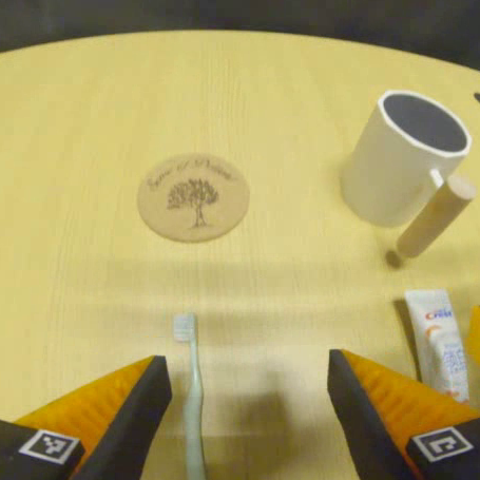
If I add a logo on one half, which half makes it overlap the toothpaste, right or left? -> right
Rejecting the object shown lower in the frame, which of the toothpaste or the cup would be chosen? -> the cup
